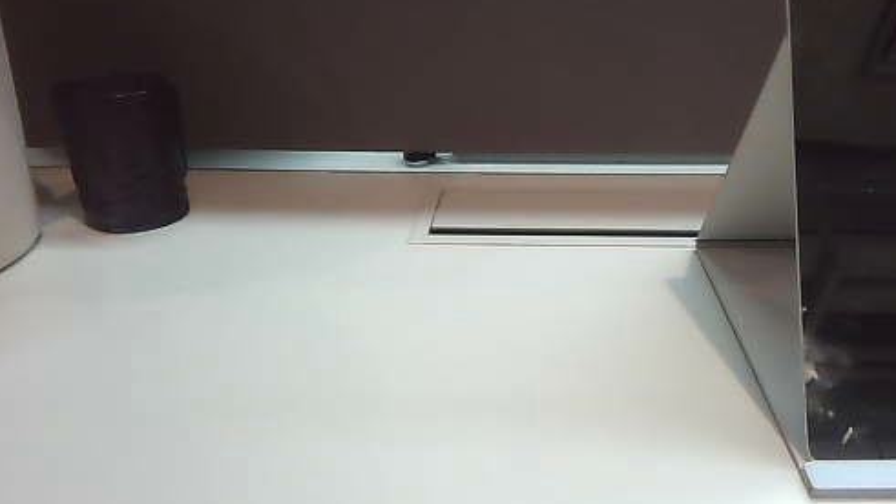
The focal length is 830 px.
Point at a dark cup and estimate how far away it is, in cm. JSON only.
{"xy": [123, 152], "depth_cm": 58.9}
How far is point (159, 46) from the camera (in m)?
0.672
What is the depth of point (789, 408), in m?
0.405
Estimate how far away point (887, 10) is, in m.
0.388
